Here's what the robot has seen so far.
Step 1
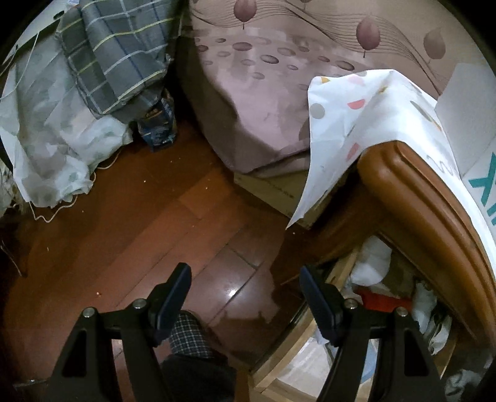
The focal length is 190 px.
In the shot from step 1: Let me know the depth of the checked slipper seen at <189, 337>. 37.5 cm
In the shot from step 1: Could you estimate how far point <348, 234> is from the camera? 17.8 cm
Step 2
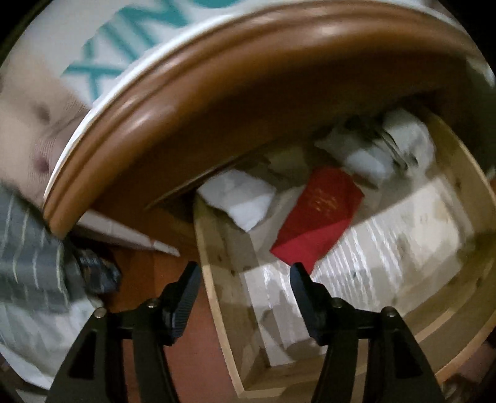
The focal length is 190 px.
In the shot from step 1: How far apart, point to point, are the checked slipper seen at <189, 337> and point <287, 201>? 45.9 cm
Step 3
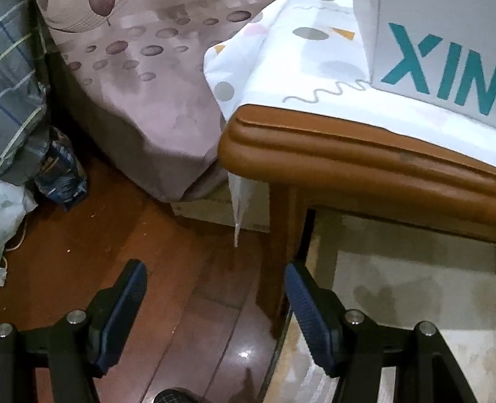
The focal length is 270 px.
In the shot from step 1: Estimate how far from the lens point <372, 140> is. 10.4 cm
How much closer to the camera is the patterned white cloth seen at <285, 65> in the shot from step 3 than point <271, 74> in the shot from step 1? 21.6 cm
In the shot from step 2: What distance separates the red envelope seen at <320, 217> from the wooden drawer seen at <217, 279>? 12.3 cm
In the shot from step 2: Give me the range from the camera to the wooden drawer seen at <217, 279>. 18.6 cm
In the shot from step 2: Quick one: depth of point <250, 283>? 22.7 cm
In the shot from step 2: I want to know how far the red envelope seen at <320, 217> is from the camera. 18.4 cm
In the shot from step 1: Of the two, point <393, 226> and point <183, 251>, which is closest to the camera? point <393, 226>
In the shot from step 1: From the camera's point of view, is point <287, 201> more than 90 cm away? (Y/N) N
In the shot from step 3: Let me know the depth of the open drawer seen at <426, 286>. 27.4 cm
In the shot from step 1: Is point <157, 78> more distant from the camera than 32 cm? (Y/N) Y
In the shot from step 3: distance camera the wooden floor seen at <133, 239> 67.0 cm
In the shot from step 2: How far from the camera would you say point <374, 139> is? 18.6 cm
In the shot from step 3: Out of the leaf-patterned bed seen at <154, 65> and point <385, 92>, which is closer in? point <385, 92>
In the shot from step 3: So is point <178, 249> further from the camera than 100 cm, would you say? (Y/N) N
